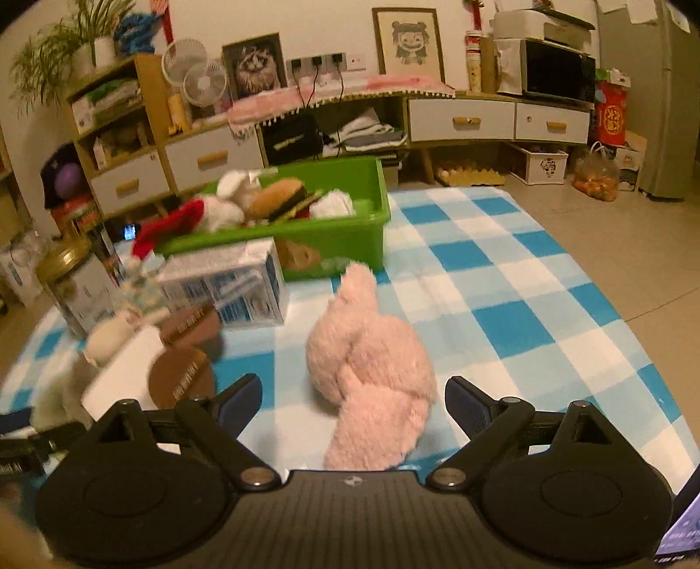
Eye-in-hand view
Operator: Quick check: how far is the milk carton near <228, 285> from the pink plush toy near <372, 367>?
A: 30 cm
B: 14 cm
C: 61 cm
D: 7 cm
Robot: B
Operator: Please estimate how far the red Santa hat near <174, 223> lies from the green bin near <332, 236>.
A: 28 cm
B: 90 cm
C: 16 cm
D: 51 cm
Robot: C
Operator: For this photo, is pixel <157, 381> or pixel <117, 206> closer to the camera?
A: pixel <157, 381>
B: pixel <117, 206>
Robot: A
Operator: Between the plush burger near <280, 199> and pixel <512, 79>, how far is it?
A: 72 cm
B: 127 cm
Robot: B
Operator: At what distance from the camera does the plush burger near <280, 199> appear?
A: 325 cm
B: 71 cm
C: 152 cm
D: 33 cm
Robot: D
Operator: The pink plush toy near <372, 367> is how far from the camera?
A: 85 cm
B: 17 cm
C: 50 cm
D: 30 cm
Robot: B
